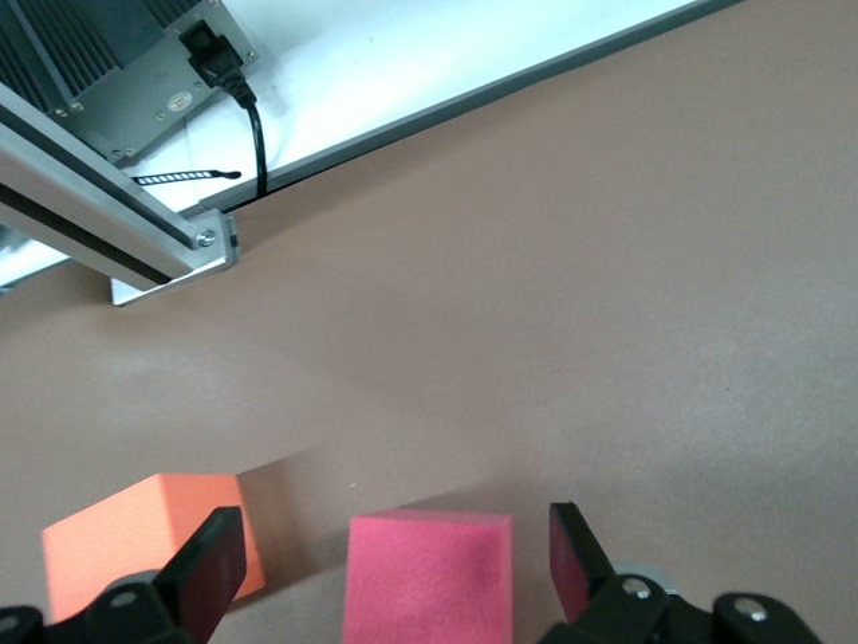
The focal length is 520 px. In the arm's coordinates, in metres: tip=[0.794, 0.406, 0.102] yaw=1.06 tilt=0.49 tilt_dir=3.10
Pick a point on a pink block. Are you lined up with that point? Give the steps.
Pink block: pixel (431, 573)
Spot straight below the gripper: (447, 506)
Gap right in the picture ≈ 0.001 m
Gap up in the picture ≈ -0.022 m
Picture right, in the arm's axes = (cos(yaw), sin(yaw)) = (cos(1.06), sin(1.06)) = (0.489, 0.872)
Picture up, in the arm's axes = (-sin(yaw), cos(yaw)) = (-0.872, 0.489)
Move = gap right × picture right + gap up × picture up = 0.001 × (0.489, 0.872) + (-0.022) × (-0.872, 0.489) = (0.020, -0.010) m
Goal = tip + move = (0.794, 0.406) + (0.020, -0.010) = (0.814, 0.396) m
Distance to move = √(0.020² + (-0.010)²) = 0.022 m
Lined up (within 0.02 m)? 0.022 ≥ 0.02, so no
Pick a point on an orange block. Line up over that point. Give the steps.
Orange block: pixel (126, 535)
Spot straight below the gripper: (447, 506)
Gap right in the picture ≈ -0.132 m
Gap up in the picture ≈ -0.010 m
Picture right, in the arm's axes = (cos(yaw), sin(yaw)) = (cos(1.06), sin(1.06)) = (0.489, 0.872)
Picture up, in the arm's axes = (-sin(yaw), cos(yaw)) = (-0.872, 0.489)
Move = gap right × picture right + gap up × picture up = -0.132 × (0.489, 0.872) + (-0.010) × (-0.872, 0.489) = (-0.056, -0.120) m
Goal = tip + move = (0.794, 0.406) + (-0.056, -0.120) = (0.738, 0.286) m
Distance to move = √((-0.056)² + (-0.120)²) = 0.132 m
Lined up to begin with (within 0.02 m)? 0.132 ≥ 0.02, so no
